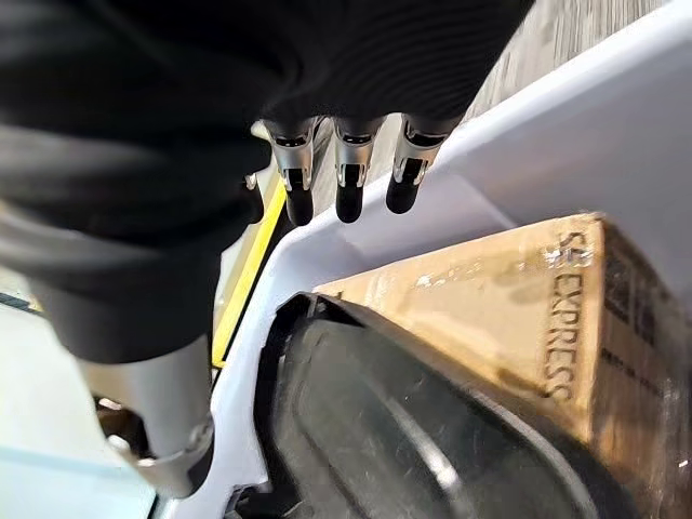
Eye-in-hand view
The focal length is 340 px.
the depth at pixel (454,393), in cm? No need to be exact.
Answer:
about 15 centimetres
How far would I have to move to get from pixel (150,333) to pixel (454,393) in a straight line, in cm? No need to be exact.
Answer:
about 13 centimetres
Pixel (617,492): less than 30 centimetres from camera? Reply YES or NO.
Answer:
YES
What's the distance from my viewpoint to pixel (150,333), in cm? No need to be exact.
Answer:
about 6 centimetres
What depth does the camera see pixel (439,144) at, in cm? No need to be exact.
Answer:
about 13 centimetres
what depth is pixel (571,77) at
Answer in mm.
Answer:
about 171 millimetres
